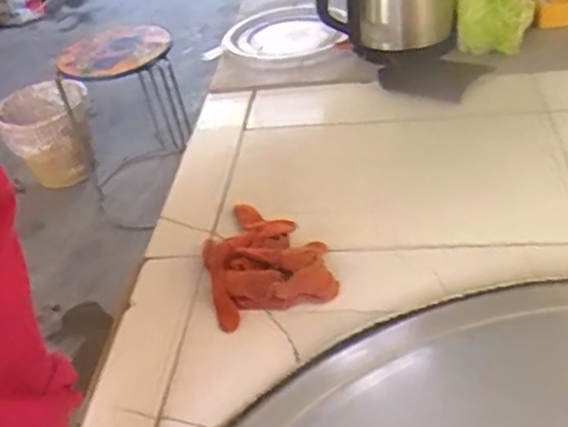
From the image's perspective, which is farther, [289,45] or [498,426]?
[289,45]

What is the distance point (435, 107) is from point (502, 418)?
19.37 inches

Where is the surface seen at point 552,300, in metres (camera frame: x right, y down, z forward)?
(0.228, 0.073, 0.564)

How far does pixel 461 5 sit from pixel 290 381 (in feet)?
2.017

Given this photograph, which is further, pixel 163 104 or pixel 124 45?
pixel 163 104

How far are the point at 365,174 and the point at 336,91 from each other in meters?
0.185

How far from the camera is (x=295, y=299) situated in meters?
0.620

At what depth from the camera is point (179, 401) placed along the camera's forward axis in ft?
1.878

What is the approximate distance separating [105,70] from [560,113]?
3.393 ft

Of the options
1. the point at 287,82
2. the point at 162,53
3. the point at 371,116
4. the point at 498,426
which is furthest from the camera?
the point at 162,53

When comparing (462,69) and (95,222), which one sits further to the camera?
(95,222)

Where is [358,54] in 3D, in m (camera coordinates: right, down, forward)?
(0.108, -0.230, 0.959)

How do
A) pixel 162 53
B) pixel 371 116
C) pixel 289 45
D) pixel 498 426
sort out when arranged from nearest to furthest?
pixel 498 426
pixel 371 116
pixel 289 45
pixel 162 53

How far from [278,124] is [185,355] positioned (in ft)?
1.313

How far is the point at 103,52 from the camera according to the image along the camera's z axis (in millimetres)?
1549

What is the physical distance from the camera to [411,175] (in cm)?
78.6

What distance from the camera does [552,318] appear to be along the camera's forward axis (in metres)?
0.543

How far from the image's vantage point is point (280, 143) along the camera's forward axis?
0.866 meters

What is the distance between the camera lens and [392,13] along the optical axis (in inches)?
35.55

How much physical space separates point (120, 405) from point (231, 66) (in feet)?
1.917

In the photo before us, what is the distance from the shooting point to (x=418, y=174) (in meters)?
0.789

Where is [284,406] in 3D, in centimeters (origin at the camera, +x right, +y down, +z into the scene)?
(0.1, 14.9, 52.6)

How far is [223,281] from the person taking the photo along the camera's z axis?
0.645 meters
